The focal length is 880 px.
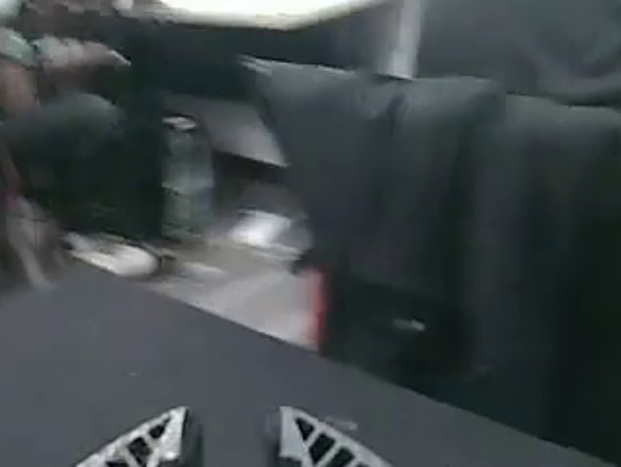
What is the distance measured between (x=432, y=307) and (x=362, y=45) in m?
1.71

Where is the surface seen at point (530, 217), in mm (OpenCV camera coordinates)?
(150, -10, 616)

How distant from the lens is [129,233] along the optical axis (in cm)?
225.5

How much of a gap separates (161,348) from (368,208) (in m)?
0.20

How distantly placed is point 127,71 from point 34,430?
1.76 meters

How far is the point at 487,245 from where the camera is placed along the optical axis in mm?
633

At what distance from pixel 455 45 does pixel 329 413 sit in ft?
1.02

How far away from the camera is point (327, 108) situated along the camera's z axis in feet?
2.24

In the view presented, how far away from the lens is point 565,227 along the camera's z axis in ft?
1.98

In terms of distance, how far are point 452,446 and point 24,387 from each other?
0.28 metres

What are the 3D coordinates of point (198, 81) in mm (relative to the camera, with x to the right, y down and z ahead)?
(-308, -417, 2438)

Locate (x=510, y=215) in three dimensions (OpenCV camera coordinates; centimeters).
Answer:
(13.8, -1.2, 61.9)

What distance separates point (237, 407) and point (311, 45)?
1851mm

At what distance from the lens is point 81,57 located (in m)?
2.12

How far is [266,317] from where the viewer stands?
187.6cm

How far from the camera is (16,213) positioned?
1991 millimetres

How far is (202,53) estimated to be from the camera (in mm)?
2397

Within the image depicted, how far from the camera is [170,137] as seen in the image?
2.29 meters
